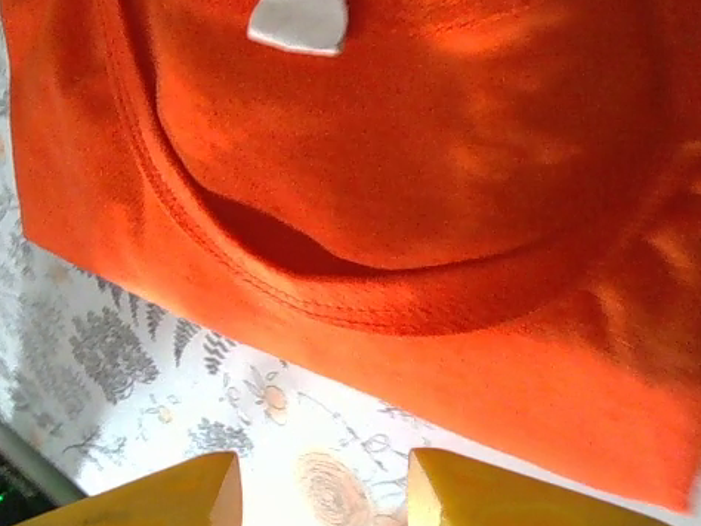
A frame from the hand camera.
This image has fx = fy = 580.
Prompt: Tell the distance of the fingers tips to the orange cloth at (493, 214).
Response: roughly 5.9 centimeters

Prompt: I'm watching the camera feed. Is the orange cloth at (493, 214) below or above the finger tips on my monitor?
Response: above

